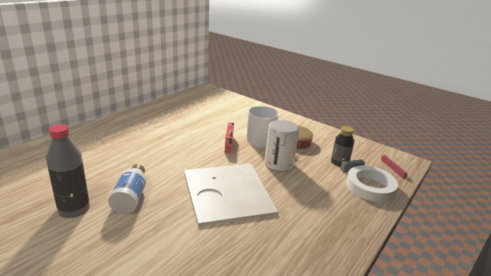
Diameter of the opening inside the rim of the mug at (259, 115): 8.1 centimetres
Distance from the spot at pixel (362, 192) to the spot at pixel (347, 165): 10.2 centimetres
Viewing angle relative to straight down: 62 deg
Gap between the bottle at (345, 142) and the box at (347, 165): 1.0 centimetres
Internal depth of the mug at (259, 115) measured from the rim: 8.5 centimetres
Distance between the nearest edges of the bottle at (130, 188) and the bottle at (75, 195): 4.4 centimetres
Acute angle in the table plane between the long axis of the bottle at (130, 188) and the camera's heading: 2 deg
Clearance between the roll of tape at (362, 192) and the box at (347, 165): 1.2 centimetres
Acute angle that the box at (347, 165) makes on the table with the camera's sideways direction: 18 deg
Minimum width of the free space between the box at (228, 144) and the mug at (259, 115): 3.7 centimetres
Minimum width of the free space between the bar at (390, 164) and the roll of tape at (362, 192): 4.9 centimetres
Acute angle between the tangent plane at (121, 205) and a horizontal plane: 90 deg
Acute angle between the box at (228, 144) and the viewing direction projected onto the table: 0 deg
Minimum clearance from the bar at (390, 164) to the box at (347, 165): 8.0 centimetres
